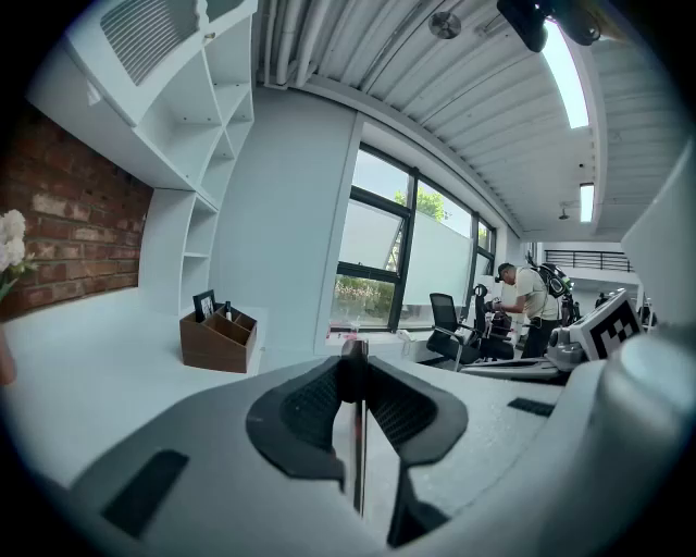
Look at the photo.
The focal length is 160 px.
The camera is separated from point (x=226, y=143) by 1.9 feet.
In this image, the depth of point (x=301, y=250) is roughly 4.0 feet.
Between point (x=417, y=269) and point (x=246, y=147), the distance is 7.3 feet.
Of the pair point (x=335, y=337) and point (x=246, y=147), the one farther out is point (x=335, y=337).
